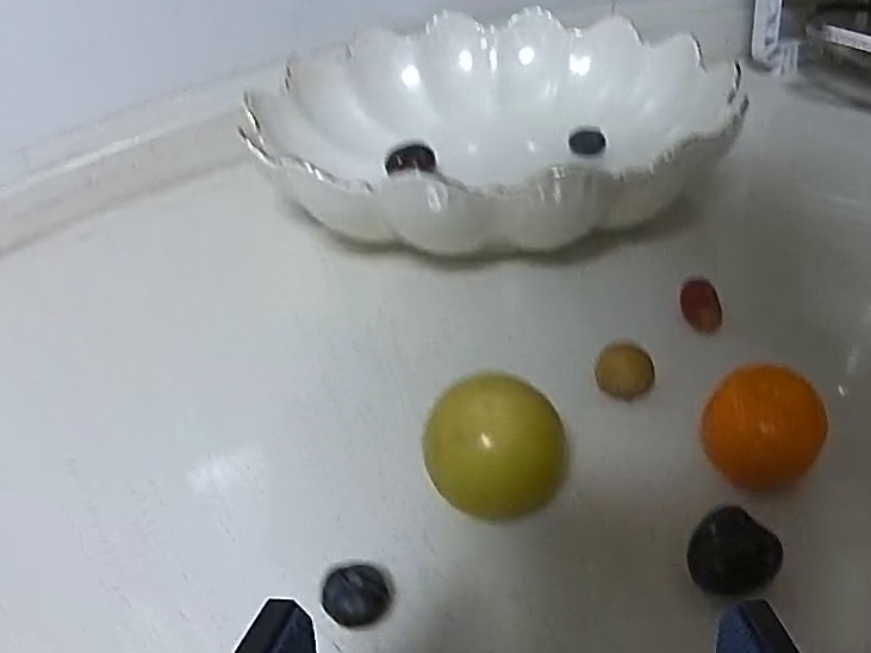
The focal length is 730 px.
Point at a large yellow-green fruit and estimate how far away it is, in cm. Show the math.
Position in the image: (493, 431)
Endpoints: (494, 373), (494, 520)
Size in the image = 520 - 373 = 147 px
Real size ~ 4.8 cm
Distance = focal length * real size / size in the image = 730 * 4.8 / 147 = 23.8 cm
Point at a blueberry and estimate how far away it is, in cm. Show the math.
Position in the image: (732, 549)
Endpoints: (703, 591), (759, 523)
Size in the image = sqrt((759 - 703)**2 + (591 - 523)**2) = 88 px
Real size ~ 2.7 cm
Distance = focal length * real size / size in the image = 730 * 2.7 / 88 = 22.4 cm
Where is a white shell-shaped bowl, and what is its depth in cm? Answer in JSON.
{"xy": [499, 98], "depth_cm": 48.4}
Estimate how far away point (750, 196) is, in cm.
40.9
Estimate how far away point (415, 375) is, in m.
0.308
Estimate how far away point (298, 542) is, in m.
0.250
